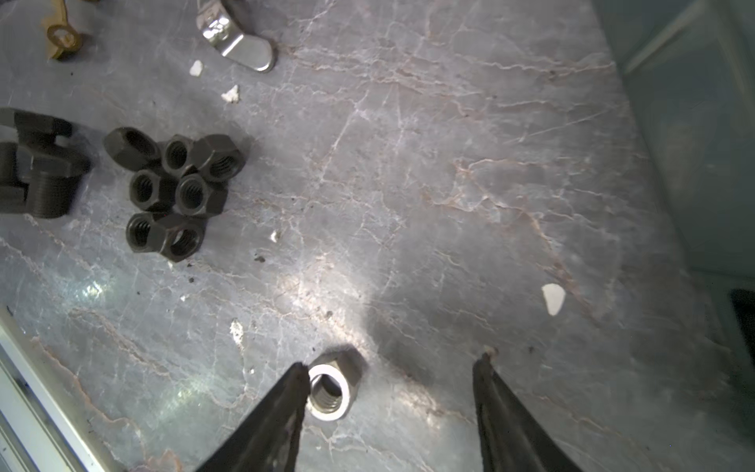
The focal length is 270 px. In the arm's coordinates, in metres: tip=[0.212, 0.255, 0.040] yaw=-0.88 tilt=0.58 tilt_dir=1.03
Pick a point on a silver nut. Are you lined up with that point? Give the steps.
Silver nut: pixel (334, 369)
Spot straight below the gripper: (398, 349)
Error right in the picture ≈ -0.027 m
Error up in the picture ≈ -0.006 m
Picture right, in the arm's axes = (cos(yaw), sin(yaw)) = (cos(-0.88), sin(-0.88)) = (0.637, -0.771)
Picture up, in the arm's axes = (-sin(yaw), cos(yaw)) = (0.771, 0.637)
Move = error right × picture right + error up × picture up = -0.027 × (0.637, -0.771) + (-0.006) × (0.771, 0.637) = (-0.022, 0.017) m
New position = tip + move = (0.212, 0.255) + (-0.022, 0.017) = (0.190, 0.272) m
Distance to move = √((-0.022)² + 0.017²) = 0.028 m
Lined up (within 0.02 m)? 0.028 ≥ 0.02, so no
